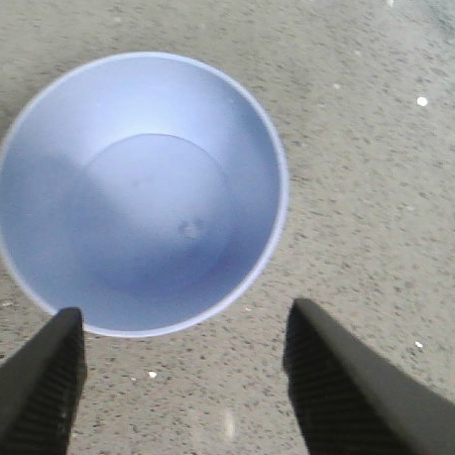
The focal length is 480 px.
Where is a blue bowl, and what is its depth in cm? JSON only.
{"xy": [139, 187], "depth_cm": 31.9}
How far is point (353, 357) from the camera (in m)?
0.086
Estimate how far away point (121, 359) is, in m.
0.293
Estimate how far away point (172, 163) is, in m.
0.320
